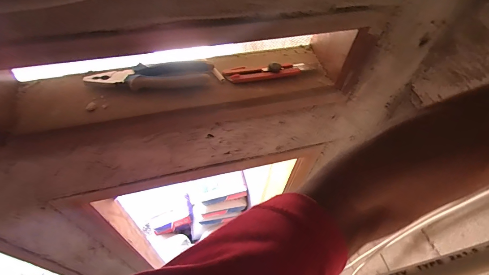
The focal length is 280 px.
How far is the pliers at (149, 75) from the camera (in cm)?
45.7
